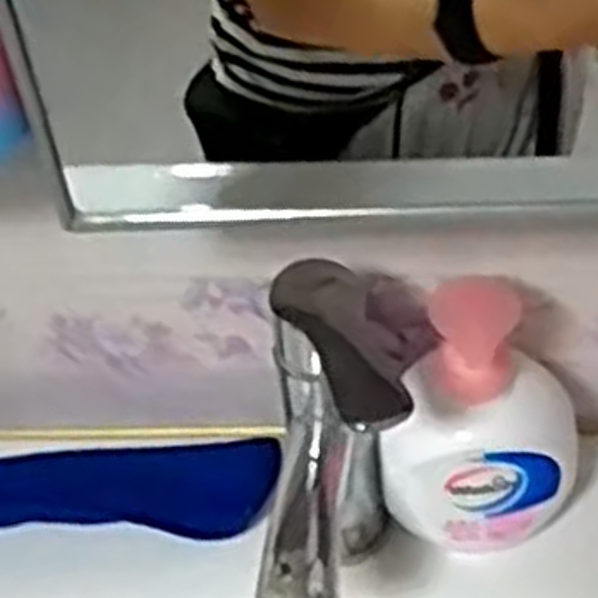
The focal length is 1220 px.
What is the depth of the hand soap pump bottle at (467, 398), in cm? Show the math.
Endpoints: (479, 275), (479, 554)
Real size ~ 14.0 cm
Apparent size = 554 - 275 = 279 px
Distance from the camera = focal length * real size / apparent size = 1220 * 14.0 / 279 = 61.2 cm
